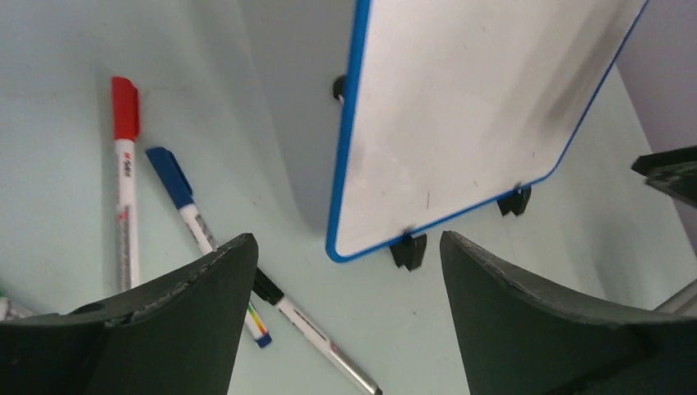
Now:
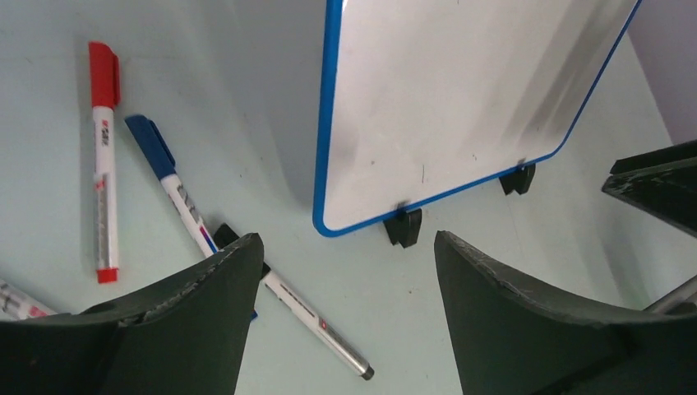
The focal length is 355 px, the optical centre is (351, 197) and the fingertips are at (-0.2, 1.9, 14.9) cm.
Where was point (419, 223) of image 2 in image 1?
[424, 246]
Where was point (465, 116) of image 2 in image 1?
[469, 145]
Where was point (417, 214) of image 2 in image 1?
[422, 238]
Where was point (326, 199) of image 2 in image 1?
[339, 223]
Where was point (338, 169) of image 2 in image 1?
[350, 194]
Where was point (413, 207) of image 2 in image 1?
[419, 232]
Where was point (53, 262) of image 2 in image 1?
[78, 292]
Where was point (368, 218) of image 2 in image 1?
[376, 243]
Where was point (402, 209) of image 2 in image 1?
[408, 234]
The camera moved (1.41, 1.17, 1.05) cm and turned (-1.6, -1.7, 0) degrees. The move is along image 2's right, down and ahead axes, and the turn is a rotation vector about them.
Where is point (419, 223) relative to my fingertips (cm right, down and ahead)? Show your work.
In image 1: (424, 246)
Lens distortion: small
With the camera's turn undone = (424, 246) rotated by (1.6, 1.7, 0) degrees = (435, 236)
Disparity in x = 435 - 419 = 16 px
Pixels from centre = 435 - 351 = 84 px
Depth = (focal length * move right - pixels from centre * move ahead) / disparity = (355 * 1.41 - 84 * 1.05) / 16 = (500.55 - 88.2) / 16 = 412.35 / 16 = 25.8 cm
Right of the camera = (x - centre x) * depth / focal length = (419 - 351) * 25.8 / 355 = 4.9 cm
Down from the camera = (y - centre y) * depth / focal length = (223 - 197) * 25.8 / 355 = 1.9 cm
From the fingertips = (right, down, depth) - fingertips = (4.9, 1.9, 25.8) - (-0.2, 1.9, 14.9) = (5.1, 0.0, 10.9) cm
Between the fingers? no
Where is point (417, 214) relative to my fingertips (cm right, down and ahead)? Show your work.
In image 1: (422, 238)
Lens distortion: small
With the camera's turn undone = (422, 238) rotated by (1.6, 1.7, 0) degrees = (433, 228)
Disparity in x = 433 - 417 = 16 px
Pixels from centre = 433 - 351 = 82 px
Depth = (focal length * move right - pixels from centre * move ahead) / disparity = (355 * 1.41 - 82 * 1.05) / 16 = (500.55 - 86.1) / 16 = 414.45 / 16 = 25.9 cm
Right of the camera = (x - centre x) * depth / focal length = (417 - 351) * 25.9 / 355 = 4.8 cm
Down from the camera = (y - centre y) * depth / focal length = (214 - 197) * 25.9 / 355 = 1.2 cm
From the fingertips = (right, down, depth) - fingertips = (4.8, 1.2, 25.9) - (-0.2, 1.9, 14.9) = (5.0, -0.7, 11.0) cm
Between the fingers? no
